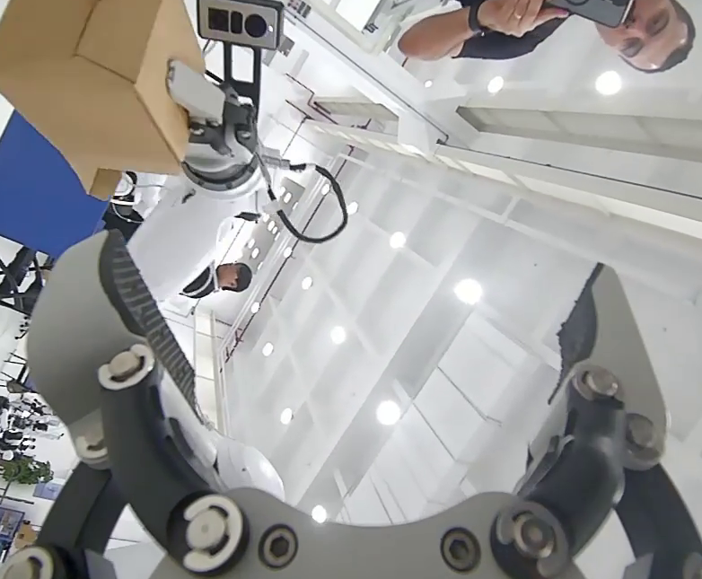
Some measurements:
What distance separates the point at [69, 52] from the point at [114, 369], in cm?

21.1

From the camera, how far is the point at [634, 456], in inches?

3.2

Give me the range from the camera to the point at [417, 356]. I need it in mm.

6152

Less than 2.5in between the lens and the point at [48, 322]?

no

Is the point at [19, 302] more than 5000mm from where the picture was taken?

no

